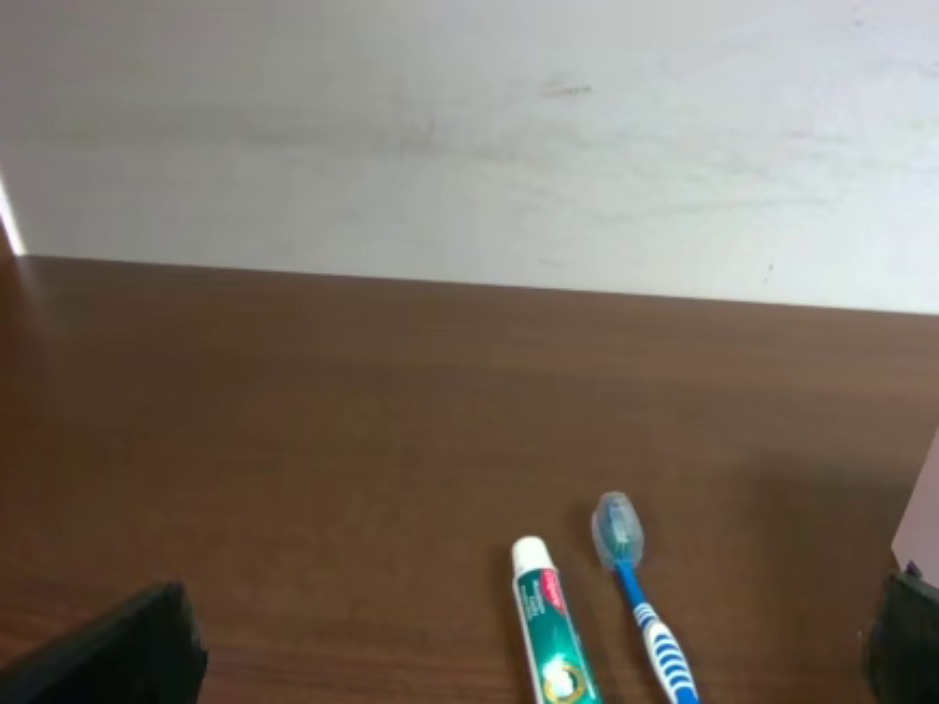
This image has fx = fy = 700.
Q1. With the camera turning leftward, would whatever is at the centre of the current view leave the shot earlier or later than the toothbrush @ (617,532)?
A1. later

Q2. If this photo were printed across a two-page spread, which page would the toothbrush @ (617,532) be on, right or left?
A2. right

